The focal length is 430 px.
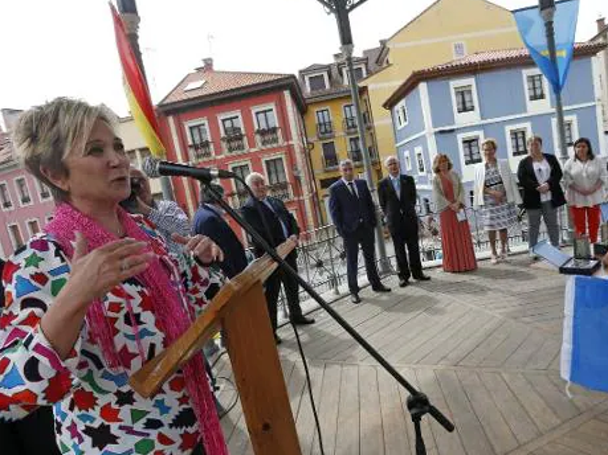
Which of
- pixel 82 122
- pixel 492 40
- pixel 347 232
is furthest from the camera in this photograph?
pixel 492 40

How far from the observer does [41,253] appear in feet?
3.59

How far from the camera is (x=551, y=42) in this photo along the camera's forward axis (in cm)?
557

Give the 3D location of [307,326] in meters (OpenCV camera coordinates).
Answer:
(0.05, 1.11, 4.85)

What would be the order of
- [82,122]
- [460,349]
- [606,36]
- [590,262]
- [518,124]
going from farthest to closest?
[606,36] → [518,124] → [460,349] → [590,262] → [82,122]

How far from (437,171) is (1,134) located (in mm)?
37844

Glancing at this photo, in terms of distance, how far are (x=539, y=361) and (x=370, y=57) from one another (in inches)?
1553

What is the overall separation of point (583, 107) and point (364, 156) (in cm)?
2057

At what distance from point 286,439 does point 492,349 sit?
2789mm

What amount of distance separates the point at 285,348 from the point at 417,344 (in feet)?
4.40

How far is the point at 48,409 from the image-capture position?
1693 mm

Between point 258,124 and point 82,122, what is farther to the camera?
point 258,124

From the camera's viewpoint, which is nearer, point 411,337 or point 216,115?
point 411,337

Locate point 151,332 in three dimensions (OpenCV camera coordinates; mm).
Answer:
(-407, 284, 1198)

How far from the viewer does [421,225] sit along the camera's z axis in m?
8.20

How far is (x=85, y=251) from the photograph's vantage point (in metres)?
1.06

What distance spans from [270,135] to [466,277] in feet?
77.1

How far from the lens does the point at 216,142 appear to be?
27716mm

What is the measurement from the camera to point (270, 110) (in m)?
27.5

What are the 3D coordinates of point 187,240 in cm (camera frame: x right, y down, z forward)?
(-41, 5, 159)

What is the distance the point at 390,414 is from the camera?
2.81 meters

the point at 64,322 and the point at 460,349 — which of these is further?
the point at 460,349

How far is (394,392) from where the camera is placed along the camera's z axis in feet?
10.1
